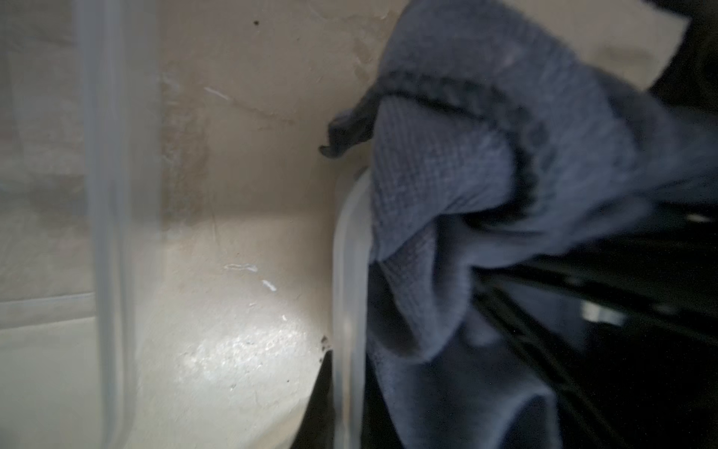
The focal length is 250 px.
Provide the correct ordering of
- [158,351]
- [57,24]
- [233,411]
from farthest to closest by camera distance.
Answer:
[233,411]
[158,351]
[57,24]

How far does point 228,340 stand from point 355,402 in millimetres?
104

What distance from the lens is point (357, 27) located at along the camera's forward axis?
0.483ft

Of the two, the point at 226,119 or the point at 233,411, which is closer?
the point at 226,119

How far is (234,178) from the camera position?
0.434ft

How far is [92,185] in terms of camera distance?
0.358 ft

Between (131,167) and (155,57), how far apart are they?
0.155 feet

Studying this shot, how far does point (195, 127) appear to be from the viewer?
0.121 m

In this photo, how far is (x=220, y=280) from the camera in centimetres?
13.7

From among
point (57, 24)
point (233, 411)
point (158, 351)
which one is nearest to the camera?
point (57, 24)

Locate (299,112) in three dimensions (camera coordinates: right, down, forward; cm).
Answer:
(-2.7, -5.5, 14.0)

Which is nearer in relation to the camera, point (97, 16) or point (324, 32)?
point (97, 16)

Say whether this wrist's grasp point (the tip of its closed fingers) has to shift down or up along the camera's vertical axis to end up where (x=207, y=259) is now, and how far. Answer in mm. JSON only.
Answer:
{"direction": "up", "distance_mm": 30}

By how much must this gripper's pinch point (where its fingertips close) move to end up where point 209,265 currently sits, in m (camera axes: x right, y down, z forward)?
(-0.074, -0.027, 0.038)

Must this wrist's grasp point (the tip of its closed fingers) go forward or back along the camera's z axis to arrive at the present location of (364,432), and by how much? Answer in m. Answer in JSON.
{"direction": "back", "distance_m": 0.035}

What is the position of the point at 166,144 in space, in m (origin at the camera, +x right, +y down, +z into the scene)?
(-0.085, -0.032, 0.118)

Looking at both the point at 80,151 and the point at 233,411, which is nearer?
the point at 80,151

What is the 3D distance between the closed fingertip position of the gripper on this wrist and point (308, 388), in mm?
98

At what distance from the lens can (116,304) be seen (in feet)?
0.391

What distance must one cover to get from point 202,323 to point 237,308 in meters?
0.018

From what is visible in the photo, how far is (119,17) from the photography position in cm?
10.4

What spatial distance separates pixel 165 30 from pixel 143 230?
0.280 ft

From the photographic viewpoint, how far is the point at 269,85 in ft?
0.433

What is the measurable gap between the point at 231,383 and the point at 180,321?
48 mm

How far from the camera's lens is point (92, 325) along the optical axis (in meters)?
0.116

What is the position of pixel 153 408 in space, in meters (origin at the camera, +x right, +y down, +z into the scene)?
(-0.103, 0.095, 0.133)
